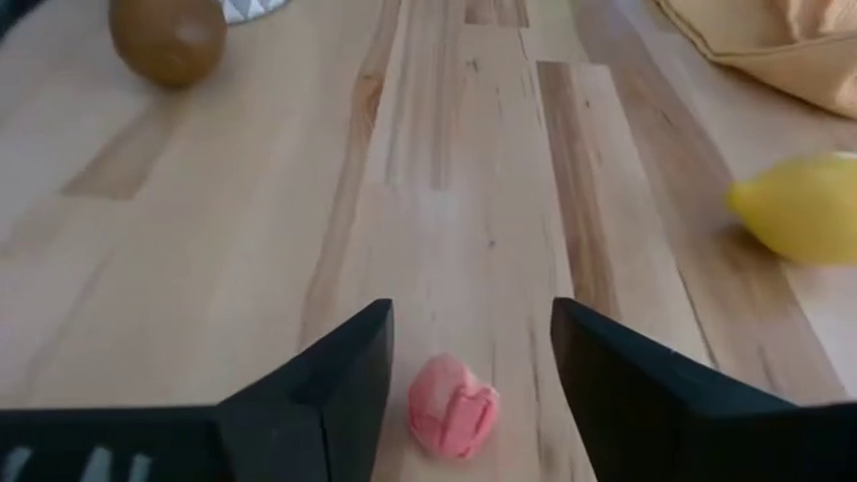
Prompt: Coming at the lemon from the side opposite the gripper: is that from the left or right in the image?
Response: Right

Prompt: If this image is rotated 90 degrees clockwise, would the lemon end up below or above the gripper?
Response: Below

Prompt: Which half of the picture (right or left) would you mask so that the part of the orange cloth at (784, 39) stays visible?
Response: Left

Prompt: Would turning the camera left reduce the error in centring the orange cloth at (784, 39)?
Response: No

